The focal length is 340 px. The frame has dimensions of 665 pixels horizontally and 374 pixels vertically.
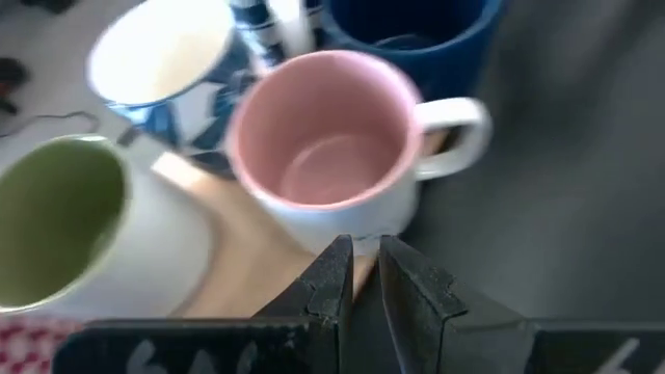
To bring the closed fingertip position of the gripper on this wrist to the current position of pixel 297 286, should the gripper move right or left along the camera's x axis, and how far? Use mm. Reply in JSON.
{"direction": "left", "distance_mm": 18}

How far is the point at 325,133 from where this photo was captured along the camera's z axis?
237 millimetres

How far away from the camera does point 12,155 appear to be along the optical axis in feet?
5.064

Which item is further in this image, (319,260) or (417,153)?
(417,153)

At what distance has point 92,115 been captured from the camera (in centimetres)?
156.8

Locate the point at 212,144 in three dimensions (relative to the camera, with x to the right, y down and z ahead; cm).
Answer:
(-7.4, -2.7, 20.1)

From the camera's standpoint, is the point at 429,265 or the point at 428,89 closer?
the point at 429,265

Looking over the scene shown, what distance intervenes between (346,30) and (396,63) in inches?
2.60

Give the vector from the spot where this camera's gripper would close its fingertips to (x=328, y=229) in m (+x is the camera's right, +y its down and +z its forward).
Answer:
(-0.013, 0.001, 0.062)

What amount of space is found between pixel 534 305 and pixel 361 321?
12.4cm

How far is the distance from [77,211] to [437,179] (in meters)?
0.267

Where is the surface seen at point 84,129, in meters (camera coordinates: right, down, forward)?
(-1.159, -0.280, 1.538)

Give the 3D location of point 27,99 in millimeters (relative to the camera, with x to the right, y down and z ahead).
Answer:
(-1554, -458, 1681)

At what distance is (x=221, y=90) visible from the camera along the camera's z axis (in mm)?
177

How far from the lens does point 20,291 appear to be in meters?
0.174

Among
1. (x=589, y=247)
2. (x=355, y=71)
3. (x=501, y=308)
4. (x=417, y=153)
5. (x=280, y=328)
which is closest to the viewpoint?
(x=280, y=328)

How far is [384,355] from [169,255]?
0.527 ft

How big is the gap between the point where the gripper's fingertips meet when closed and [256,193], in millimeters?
70

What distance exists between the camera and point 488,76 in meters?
0.321

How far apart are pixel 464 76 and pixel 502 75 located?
0.145 meters

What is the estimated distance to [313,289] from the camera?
0.069 metres

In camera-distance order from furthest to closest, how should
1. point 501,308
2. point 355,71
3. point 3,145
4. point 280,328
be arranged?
point 3,145
point 355,71
point 501,308
point 280,328

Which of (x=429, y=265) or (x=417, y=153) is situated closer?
(x=429, y=265)

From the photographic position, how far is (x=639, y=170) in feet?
0.861

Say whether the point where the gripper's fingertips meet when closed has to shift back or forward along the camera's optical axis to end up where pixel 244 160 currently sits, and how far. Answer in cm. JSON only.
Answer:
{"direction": "forward", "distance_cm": 6.2}

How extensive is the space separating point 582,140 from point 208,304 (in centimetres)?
32.2

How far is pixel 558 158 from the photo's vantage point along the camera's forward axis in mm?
277
